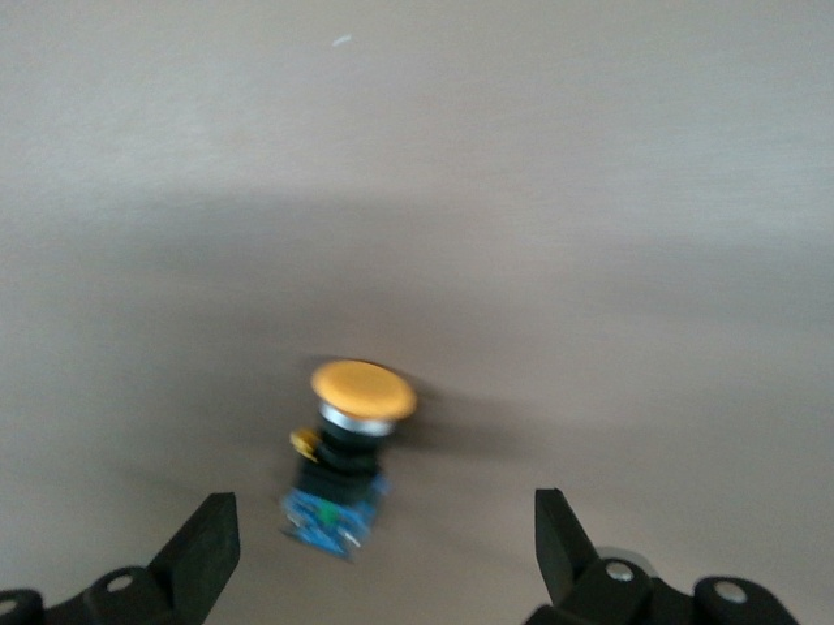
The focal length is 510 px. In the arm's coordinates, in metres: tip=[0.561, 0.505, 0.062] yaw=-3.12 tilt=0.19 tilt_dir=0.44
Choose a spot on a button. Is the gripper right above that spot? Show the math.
Button: at (349, 453)
Where the gripper would land: (418, 423)
Error right in the picture ≈ -0.025 m
Error up in the picture ≈ -0.005 m
Picture right, in the arm's axes = (cos(yaw), sin(yaw)) = (cos(-3.12), sin(-3.12)) = (-1.000, -0.022)
Picture up, in the arm's axes = (-sin(yaw), cos(yaw)) = (0.022, -1.000)
Move = error right × picture right + error up × picture up = -0.025 × (-1.000, -0.022) + (-0.005) × (0.022, -1.000) = (0.025, 0.006) m
Goal = tip + move = (0.561, 0.505) + (0.025, 0.006) = (0.586, 0.511) m
Distance to move = √(0.025² + 0.006²) = 0.026 m
Lined up (within 0.02 m)? 0.026 ≥ 0.02, so no
